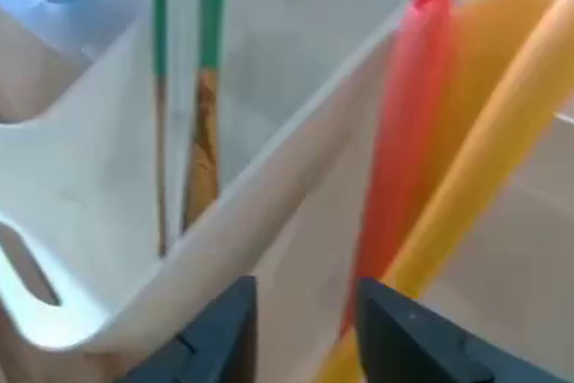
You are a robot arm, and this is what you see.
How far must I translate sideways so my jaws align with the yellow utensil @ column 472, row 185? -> 4 cm right
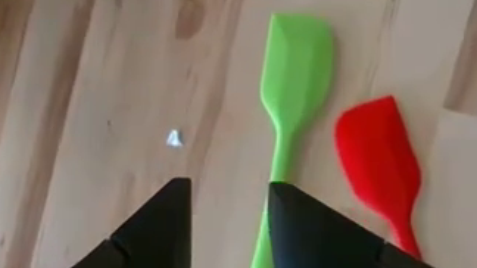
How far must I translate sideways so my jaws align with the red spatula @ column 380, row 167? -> 10 cm right
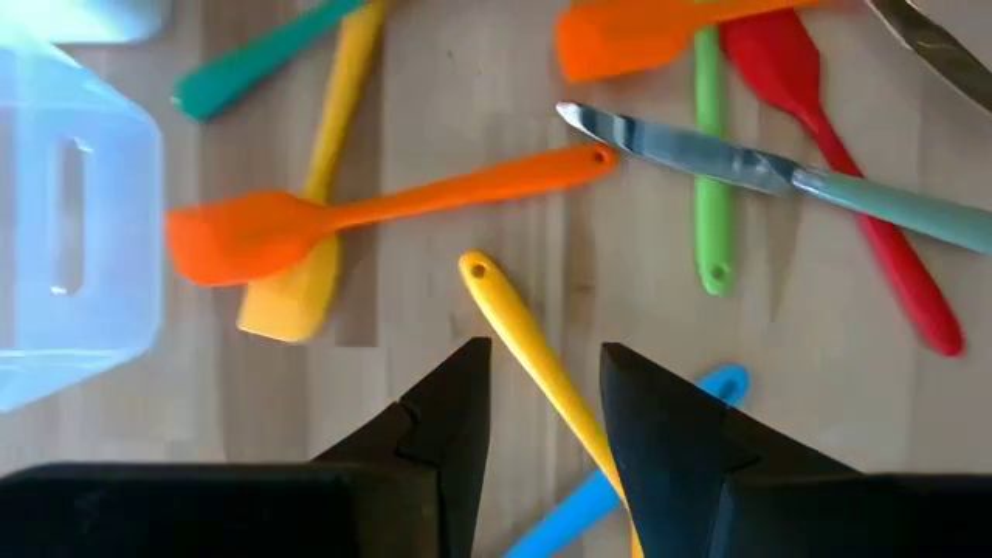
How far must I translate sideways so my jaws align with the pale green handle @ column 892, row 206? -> 17 cm right
